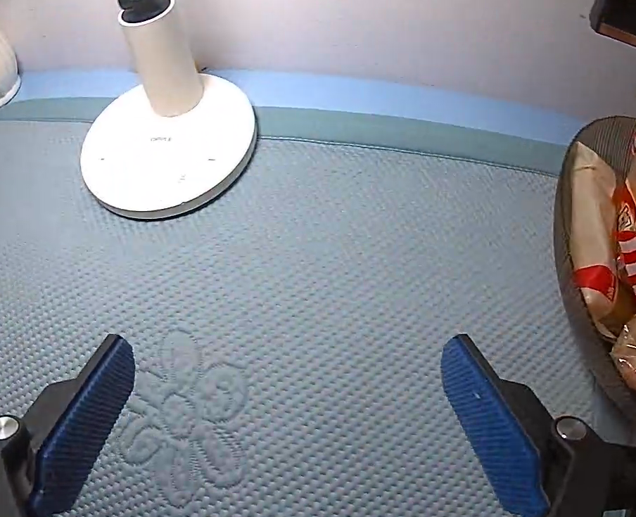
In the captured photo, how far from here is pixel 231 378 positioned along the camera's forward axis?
24.6 centimetres

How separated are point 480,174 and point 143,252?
25.1 centimetres

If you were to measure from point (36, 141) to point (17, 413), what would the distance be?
0.836 feet

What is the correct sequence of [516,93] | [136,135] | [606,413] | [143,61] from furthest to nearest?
[516,93], [136,135], [143,61], [606,413]

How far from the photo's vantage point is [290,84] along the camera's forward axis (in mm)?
371

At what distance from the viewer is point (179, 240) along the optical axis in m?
0.290

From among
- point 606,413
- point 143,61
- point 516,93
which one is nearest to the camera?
point 606,413

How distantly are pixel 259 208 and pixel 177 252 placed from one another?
0.065m

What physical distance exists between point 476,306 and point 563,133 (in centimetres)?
20.4

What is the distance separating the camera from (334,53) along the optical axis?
354mm

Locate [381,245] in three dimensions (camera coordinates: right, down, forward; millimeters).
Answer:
(42, -9, 284)

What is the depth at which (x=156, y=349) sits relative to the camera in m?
0.254

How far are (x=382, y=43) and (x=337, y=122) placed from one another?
86 mm

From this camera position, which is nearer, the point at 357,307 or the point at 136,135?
the point at 357,307

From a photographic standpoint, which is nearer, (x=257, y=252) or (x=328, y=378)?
(x=328, y=378)

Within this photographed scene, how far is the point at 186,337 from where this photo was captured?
259 mm

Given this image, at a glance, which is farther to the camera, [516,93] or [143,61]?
[516,93]

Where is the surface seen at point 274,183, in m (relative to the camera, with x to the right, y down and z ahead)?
(-0.031, -0.054, 0.309)

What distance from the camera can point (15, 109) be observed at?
0.363 m

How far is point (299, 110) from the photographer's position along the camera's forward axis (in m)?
0.340

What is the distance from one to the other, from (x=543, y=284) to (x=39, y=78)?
0.547 meters

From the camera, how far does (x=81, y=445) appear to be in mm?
75

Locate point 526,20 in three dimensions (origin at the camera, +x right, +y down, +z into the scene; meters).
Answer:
(0.173, -0.187, 0.282)
